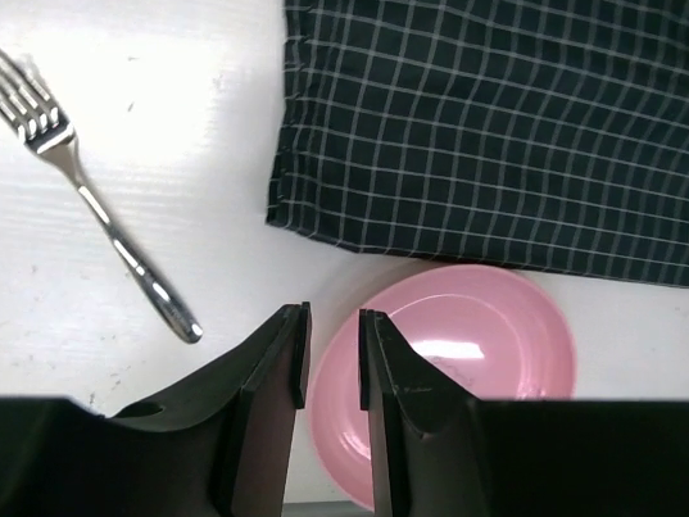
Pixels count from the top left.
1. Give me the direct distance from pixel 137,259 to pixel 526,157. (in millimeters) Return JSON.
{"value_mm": 257}
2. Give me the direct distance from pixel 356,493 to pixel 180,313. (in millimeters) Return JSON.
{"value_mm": 179}
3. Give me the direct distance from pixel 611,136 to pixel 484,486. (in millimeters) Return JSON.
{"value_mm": 370}
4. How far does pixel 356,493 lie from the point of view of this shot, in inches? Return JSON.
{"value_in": 14}
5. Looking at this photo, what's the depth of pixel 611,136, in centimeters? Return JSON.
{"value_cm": 34}
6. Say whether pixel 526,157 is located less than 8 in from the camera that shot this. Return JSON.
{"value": false}
